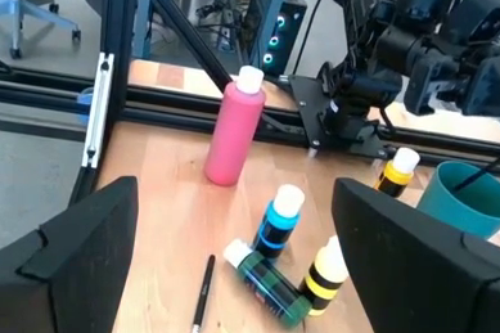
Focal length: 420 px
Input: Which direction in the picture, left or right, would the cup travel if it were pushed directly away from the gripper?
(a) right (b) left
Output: (a) right
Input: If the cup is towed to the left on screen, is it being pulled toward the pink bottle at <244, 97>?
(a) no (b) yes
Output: (b) yes
